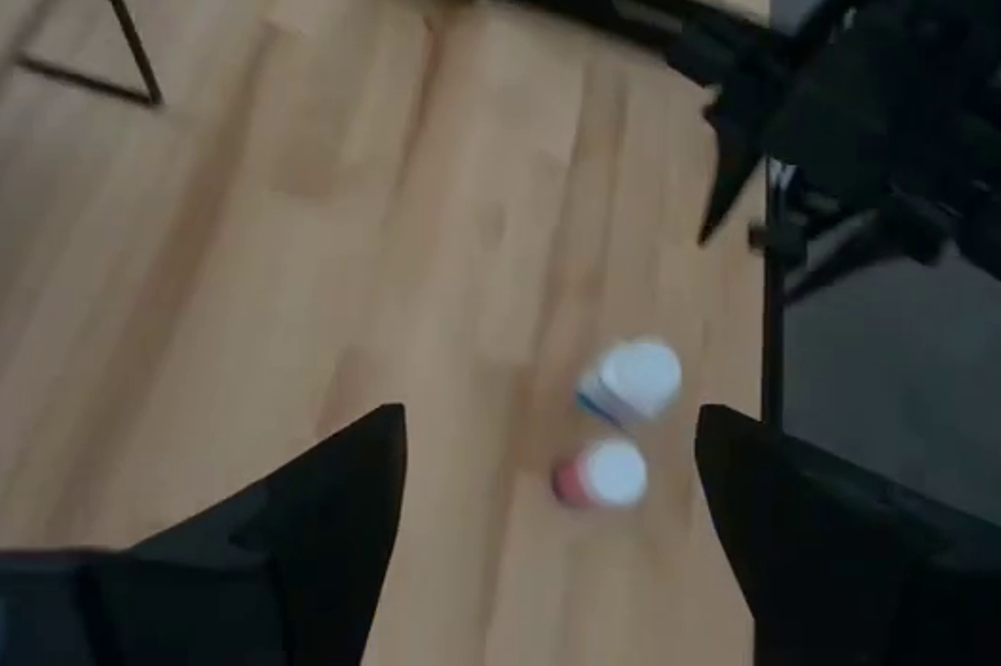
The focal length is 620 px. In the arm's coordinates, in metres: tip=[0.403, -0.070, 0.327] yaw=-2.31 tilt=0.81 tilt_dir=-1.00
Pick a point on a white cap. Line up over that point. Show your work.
White cap: pixel (610, 465)
Where the gripper would land: (389, 560)
Gap right in the picture ≈ 0.124 m
Gap up in the picture ≈ 0.052 m
Picture right, in the arm's axes = (cos(yaw), sin(yaw)) = (cos(-2.31), sin(-2.31)) = (-0.674, -0.739)
Picture up, in the arm's axes = (-sin(yaw), cos(yaw)) = (0.739, -0.674)
Move = gap right * picture right + gap up * picture up = 0.124 * (-0.674, -0.739) + 0.052 * (0.739, -0.674) = (-0.045, -0.127) m
Target = tip + move = (0.403, -0.070) + (-0.045, -0.127) = (0.358, -0.197) m
Length of the move = sqrt((-0.045)^2 + (-0.127)^2) = 0.135 m
Lined up before moving (within 0.02 m)? 0.135 >= 0.02, so no
